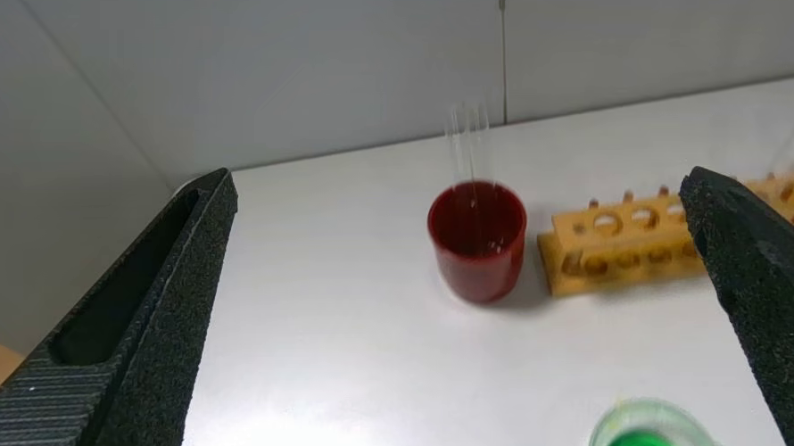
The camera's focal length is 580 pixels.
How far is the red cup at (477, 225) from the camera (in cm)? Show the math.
Real size ≈ 10.7 cm
Edge pixels: (465, 182), (499, 298)
Size in pixels = sqrt((499 - 465)^2 + (298 - 182)^2) = 121 px
Distance from the camera = focal length * real size / size in pixels = 580 * 10.7 / 121 = 51.3 cm
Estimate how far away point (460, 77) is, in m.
0.598
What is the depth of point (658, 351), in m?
0.484
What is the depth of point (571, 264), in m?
0.523
